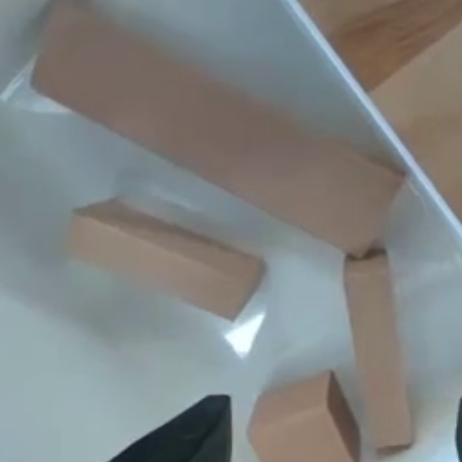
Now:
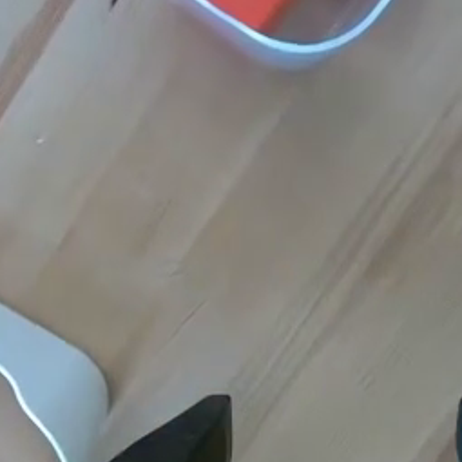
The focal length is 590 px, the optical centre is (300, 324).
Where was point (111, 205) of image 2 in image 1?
out of view
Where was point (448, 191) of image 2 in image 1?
out of view
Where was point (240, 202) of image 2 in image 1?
out of view
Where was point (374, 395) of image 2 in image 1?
out of view
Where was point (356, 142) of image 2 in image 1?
out of view
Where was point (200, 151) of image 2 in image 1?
out of view
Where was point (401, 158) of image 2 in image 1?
out of view
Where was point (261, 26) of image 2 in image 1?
out of view
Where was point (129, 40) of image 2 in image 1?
out of view
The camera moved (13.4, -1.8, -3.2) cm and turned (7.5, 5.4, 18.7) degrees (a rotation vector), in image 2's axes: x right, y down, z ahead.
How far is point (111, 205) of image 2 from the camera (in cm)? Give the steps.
Match in image 1: out of view, so can't triangulate
Estimated depth ~ 23.7 cm
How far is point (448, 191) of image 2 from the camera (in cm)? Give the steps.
Match in image 1: out of view, so can't triangulate
Estimated depth ~ 24.3 cm
